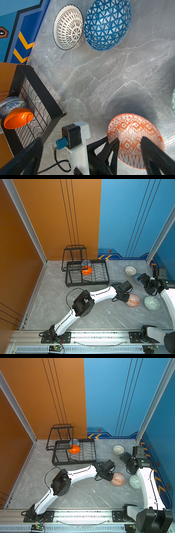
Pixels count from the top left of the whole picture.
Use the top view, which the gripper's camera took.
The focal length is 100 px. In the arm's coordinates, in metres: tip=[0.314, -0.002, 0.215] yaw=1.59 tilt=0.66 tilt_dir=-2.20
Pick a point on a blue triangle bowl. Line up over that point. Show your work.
Blue triangle bowl: at (106, 24)
Spot straight below the gripper: (130, 99)
Error right in the image ≈ -0.065 m
Error up in the image ≈ 0.193 m
Image right, in the arm's axes = (cos(yaw), sin(yaw)) = (cos(1.59), sin(1.59)) = (-0.019, 1.000)
Image up, in the arm's axes = (-sin(yaw), cos(yaw)) = (-1.000, -0.019)
Move = error right · image right + error up · image up = -0.065 · (-0.019, 1.000) + 0.193 · (-1.000, -0.019) = (-0.192, -0.069) m
Goal = tip + move = (0.314, -0.002) + (-0.192, -0.069) = (0.122, -0.071) m
Length of the move = √((-0.192)² + (-0.069)²) = 0.204 m
Lined up already (within 0.02 m)? 0.204 ≥ 0.02, so no
